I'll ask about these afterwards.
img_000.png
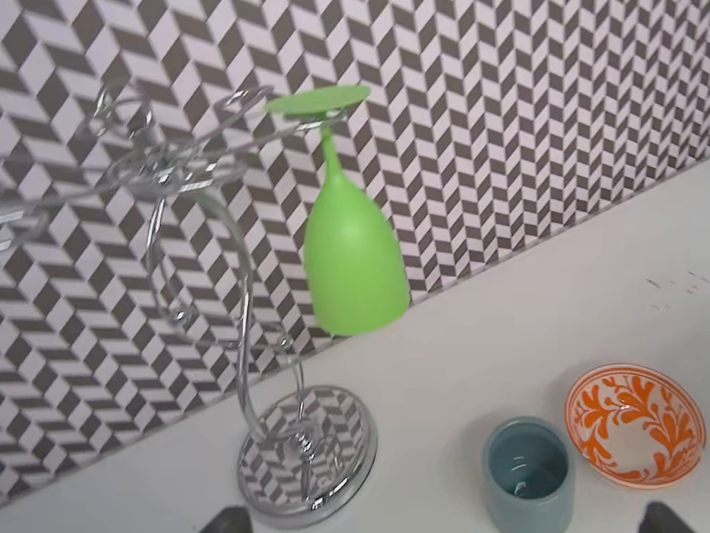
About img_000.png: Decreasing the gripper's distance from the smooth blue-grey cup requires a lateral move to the right.
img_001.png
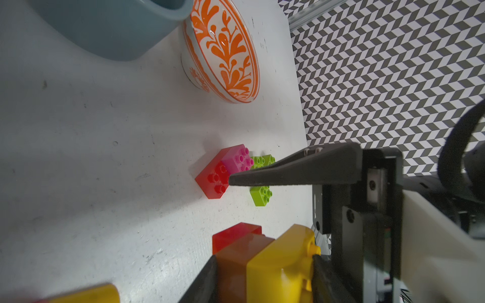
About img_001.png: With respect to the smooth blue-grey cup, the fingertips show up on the right side of the frame.
